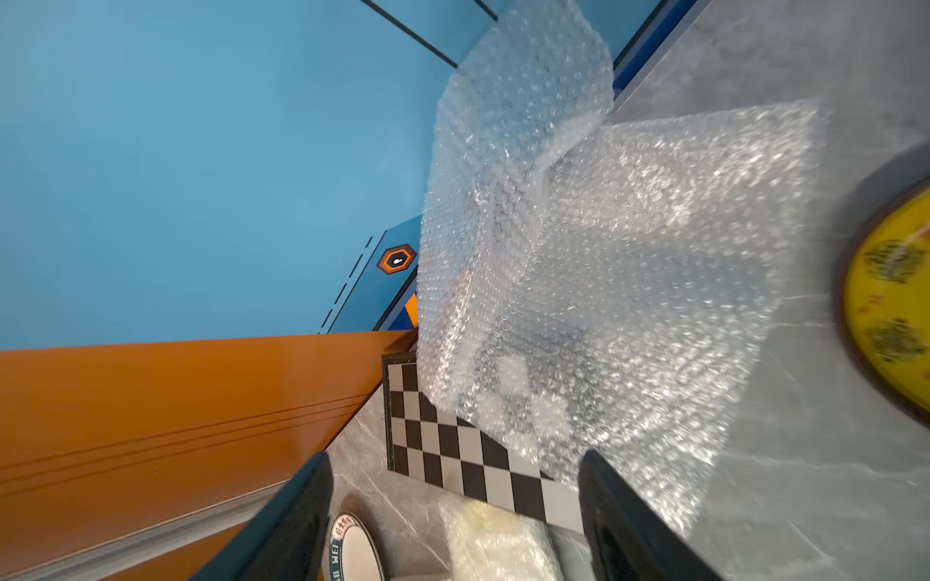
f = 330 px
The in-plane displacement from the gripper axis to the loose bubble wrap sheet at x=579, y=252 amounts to 12 cm right and 3 cm down.
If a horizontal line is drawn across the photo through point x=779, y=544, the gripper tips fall above it.
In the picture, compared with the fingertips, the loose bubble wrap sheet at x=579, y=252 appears higher.
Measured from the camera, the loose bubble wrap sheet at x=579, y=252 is 33 cm away.
